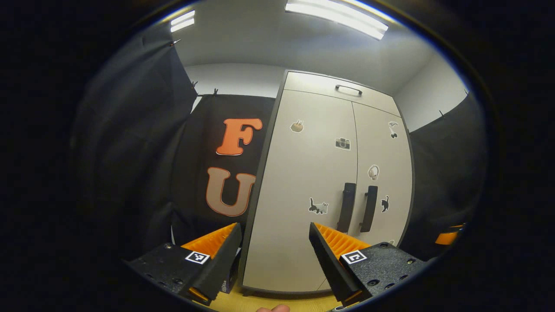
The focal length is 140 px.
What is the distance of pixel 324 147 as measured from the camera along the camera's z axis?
1.200ft

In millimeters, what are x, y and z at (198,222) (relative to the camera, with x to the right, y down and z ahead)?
(-541, 513, 756)

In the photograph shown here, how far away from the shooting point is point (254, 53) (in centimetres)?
147.2

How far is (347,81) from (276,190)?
1.884 ft

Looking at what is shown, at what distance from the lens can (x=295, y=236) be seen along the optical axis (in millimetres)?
305

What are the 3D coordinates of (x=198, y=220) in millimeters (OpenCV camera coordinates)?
(-542, 498, 758)

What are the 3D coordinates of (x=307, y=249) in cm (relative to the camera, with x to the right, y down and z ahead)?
(8.4, 28.5, 29.5)

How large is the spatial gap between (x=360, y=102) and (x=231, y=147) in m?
0.782

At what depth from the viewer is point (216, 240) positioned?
0.313ft

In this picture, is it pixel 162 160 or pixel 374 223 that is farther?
pixel 162 160

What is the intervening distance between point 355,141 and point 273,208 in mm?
316

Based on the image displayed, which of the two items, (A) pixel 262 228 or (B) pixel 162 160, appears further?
(B) pixel 162 160

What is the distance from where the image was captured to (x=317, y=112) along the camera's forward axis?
40.5cm

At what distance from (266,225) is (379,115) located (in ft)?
1.840

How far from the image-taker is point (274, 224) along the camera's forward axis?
1.032 feet

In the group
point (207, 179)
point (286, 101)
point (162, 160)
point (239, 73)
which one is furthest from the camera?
point (239, 73)

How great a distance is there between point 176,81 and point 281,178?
3.006ft

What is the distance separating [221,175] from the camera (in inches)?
32.16

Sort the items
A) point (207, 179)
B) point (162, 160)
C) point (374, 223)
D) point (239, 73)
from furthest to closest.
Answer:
point (239, 73)
point (207, 179)
point (162, 160)
point (374, 223)

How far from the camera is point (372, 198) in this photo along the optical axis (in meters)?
0.288

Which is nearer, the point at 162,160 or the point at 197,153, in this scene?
the point at 162,160

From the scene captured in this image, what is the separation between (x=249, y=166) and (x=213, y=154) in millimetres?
270

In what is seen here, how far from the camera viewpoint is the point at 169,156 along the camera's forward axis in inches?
26.56
